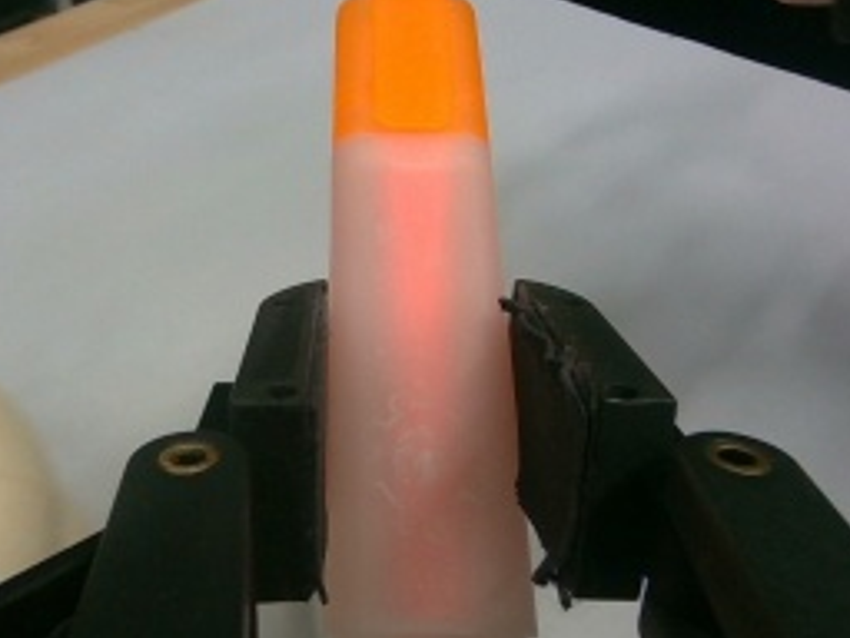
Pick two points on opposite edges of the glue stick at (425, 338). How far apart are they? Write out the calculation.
Physical size ≈ 2.2 cm
Endpoints: (330, 338), (506, 338)
Size in pixels = 506 - 330 = 176 px
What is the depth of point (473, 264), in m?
0.092
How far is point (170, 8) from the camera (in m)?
0.493
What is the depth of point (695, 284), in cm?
28.5
